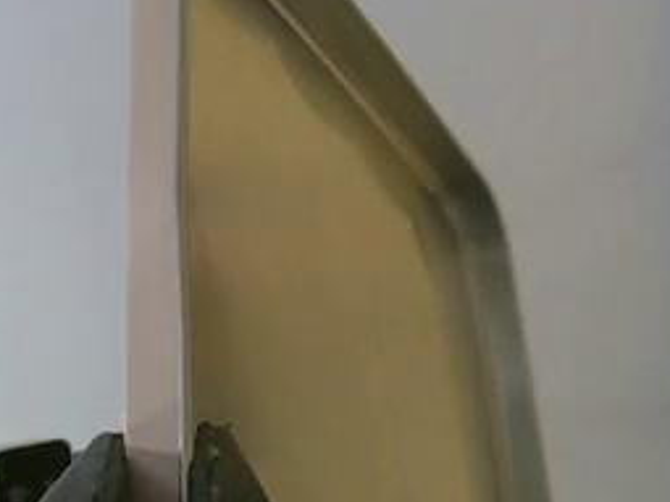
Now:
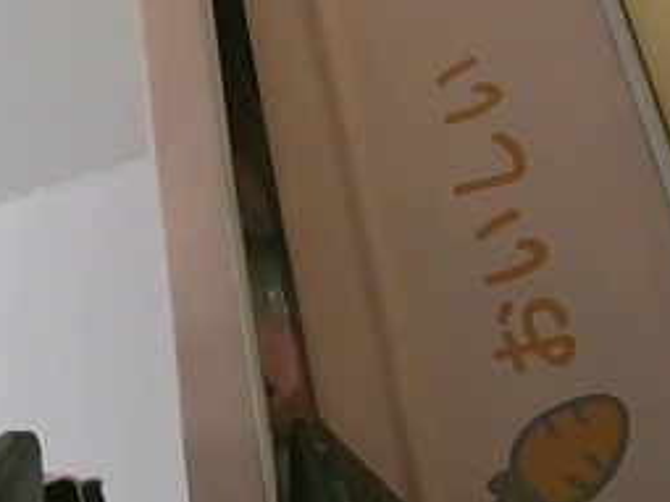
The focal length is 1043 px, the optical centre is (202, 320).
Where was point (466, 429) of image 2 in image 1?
out of view
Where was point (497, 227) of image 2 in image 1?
out of view
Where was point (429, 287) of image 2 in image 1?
out of view
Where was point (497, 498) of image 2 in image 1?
out of view
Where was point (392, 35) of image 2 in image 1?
out of view
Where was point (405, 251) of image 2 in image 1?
out of view
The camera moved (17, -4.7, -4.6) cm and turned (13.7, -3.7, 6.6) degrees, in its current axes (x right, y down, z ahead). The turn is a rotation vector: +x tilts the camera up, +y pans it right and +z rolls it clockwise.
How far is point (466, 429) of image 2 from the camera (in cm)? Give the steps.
In image 1: out of view, so can't triangulate
Depth: about 16.4 cm
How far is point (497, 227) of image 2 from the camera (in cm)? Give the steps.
In image 1: out of view, so can't triangulate
Depth: about 17.6 cm
